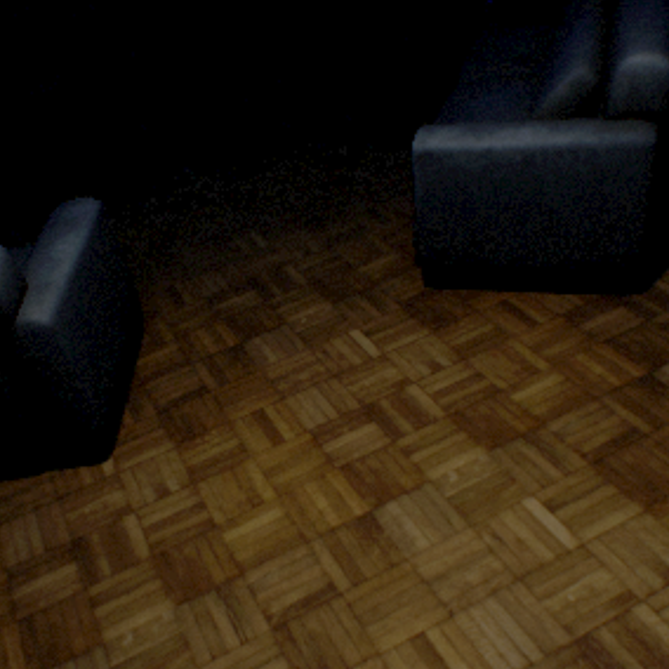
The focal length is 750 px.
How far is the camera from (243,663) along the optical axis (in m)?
2.23

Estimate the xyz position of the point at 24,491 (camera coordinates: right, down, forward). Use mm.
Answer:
(-1273, 647, 2972)

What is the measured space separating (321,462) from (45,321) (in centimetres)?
114

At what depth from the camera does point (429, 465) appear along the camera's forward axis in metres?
2.79

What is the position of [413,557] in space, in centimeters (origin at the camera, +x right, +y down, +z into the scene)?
(26, 74, 246)

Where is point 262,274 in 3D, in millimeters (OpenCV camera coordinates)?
(-398, -310, 4078)

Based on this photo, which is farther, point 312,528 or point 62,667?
point 312,528

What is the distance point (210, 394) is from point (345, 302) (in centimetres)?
85

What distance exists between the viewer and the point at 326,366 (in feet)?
11.0

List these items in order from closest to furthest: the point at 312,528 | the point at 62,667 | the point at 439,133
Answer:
the point at 62,667
the point at 312,528
the point at 439,133

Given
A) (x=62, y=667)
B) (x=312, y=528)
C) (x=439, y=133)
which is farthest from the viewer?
(x=439, y=133)

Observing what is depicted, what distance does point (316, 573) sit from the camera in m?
2.46

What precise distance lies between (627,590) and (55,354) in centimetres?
206

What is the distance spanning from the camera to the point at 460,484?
2694 mm

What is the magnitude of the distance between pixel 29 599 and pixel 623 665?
6.31ft

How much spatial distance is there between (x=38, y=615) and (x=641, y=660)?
1.90m

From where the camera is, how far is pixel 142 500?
284cm

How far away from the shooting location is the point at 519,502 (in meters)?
2.59

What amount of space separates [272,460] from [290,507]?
0.27m

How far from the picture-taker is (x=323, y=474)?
9.25ft

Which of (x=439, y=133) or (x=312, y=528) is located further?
(x=439, y=133)

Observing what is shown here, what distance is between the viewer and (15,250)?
3.42 m
